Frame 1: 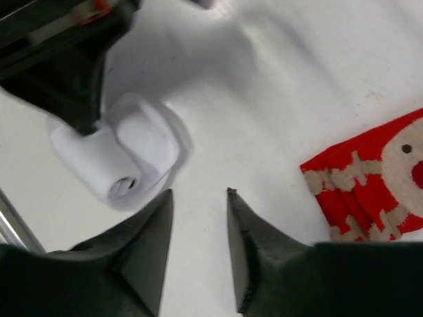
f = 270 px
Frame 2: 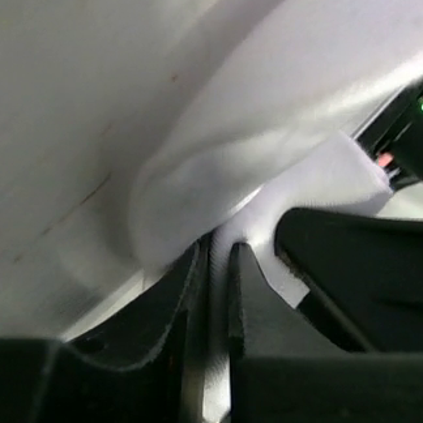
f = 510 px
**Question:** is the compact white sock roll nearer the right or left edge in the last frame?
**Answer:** Right.

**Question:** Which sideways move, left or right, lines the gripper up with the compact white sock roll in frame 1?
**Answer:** Left.

